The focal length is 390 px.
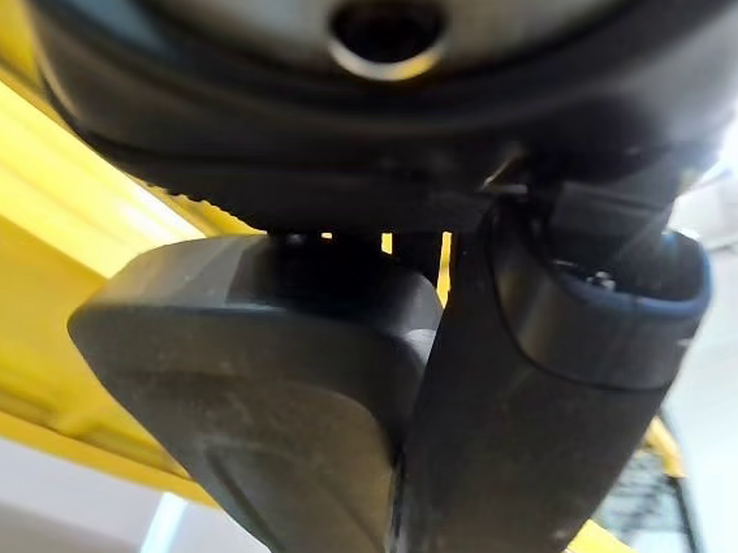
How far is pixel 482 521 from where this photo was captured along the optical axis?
0.260ft

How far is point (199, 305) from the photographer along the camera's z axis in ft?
0.269

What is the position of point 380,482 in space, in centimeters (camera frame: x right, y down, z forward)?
(0.3, 5.1, 9.4)

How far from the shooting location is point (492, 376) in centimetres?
6.6

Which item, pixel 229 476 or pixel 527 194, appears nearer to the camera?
pixel 527 194

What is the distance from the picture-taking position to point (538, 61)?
0.049m

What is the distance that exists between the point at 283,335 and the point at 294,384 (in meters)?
0.012

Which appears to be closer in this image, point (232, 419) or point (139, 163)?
point (139, 163)

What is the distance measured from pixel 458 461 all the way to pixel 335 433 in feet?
0.096

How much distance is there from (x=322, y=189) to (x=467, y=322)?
33 mm

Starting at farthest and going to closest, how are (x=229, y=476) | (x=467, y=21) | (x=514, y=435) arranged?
(x=229, y=476) > (x=514, y=435) > (x=467, y=21)

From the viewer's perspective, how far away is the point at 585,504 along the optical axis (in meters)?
0.072

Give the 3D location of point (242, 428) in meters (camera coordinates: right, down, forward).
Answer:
(-0.030, 0.036, 0.092)

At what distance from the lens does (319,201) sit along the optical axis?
6.8 cm

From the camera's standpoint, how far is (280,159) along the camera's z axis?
0.061 metres

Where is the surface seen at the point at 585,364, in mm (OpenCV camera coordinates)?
(34, 14, 60)

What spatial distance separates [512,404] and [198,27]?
2.75 inches

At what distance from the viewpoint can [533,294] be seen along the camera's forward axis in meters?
0.059

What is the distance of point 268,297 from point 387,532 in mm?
69

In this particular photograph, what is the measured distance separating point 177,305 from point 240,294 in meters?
0.013

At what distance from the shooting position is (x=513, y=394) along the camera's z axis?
0.213 feet

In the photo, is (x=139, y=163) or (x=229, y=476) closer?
(x=139, y=163)

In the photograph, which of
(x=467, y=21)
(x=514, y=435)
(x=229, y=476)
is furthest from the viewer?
(x=229, y=476)
